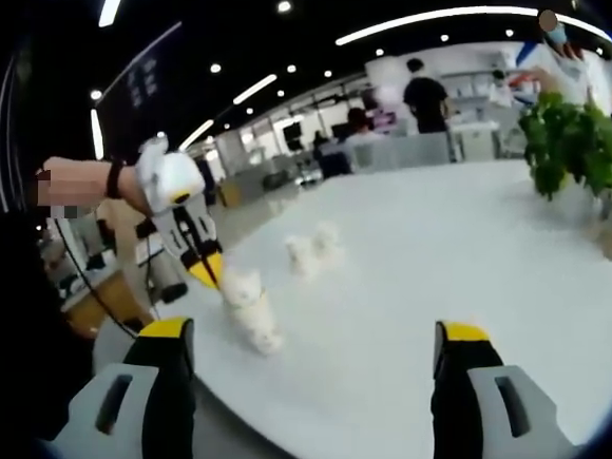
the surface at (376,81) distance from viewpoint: 4181 mm
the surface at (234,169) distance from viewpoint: 5454 mm
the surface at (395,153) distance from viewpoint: 1120 mm
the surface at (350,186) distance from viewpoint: 1080 mm
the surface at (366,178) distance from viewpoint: 1128 mm
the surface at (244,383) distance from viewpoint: 269 mm
